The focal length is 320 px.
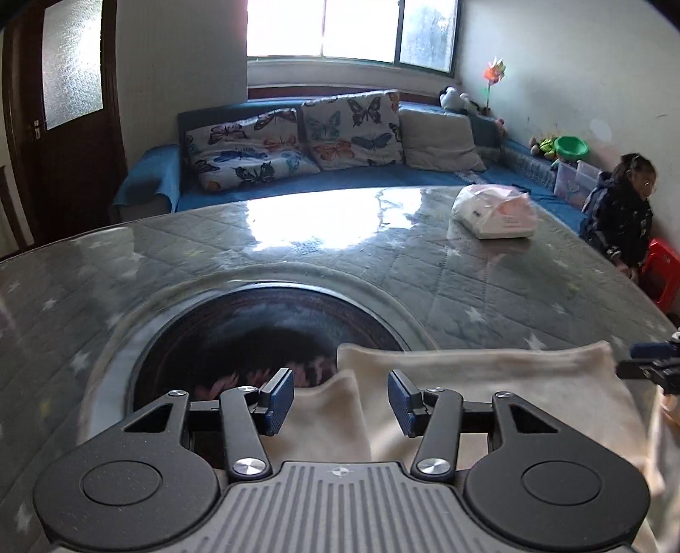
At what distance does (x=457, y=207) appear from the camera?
17.73 inches

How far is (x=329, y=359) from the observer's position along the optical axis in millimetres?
250

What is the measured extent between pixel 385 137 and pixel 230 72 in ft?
3.28

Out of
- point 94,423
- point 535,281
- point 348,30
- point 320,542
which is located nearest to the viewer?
point 320,542

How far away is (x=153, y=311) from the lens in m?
0.27

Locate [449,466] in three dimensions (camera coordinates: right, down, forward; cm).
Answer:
(2.4, 3.7, 6.0)

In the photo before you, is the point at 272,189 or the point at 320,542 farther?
the point at 272,189

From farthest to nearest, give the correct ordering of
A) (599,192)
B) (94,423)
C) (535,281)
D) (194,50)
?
(194,50) → (599,192) → (535,281) → (94,423)

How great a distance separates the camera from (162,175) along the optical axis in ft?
3.20

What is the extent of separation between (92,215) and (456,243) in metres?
2.16

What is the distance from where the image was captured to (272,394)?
0.11 meters

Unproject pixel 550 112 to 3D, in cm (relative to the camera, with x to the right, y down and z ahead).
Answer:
(157.4, -140.6, 167.5)

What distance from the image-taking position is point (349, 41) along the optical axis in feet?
6.59

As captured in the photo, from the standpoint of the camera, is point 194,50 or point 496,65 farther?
point 496,65

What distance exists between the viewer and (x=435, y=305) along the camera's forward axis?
1.001 ft

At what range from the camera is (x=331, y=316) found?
0.29 metres

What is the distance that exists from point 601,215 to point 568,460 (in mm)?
1489

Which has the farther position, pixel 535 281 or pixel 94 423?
pixel 535 281

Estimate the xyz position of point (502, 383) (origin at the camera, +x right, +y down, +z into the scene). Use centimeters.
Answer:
(13.2, 6.9, 22.8)

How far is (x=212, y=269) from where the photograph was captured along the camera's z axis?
0.33m

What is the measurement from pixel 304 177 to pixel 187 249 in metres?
1.24

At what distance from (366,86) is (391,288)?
2512 millimetres

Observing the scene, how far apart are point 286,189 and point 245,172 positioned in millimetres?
220
